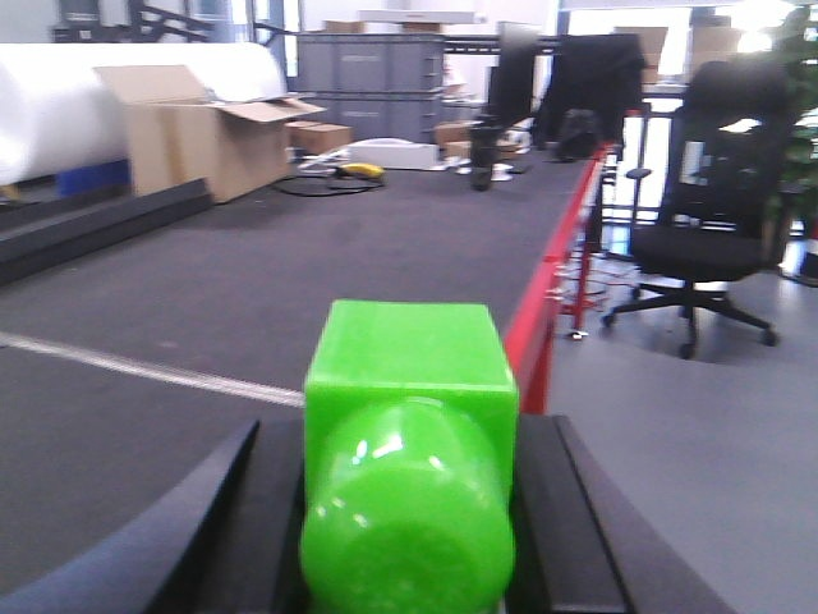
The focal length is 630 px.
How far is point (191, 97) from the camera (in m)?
1.865
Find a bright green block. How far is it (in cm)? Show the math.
Location: (410, 386)
Endpoints: (305, 456), (511, 461)
Span in the image = √((511 - 305)² + (461 - 456)²) = 206 px
Physical span ≈ 3.1 cm
Depth = focal length × physical span / span in the image = 630 × 3.1 / 206 = 9.5 cm
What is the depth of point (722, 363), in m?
2.406
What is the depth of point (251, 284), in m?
1.125
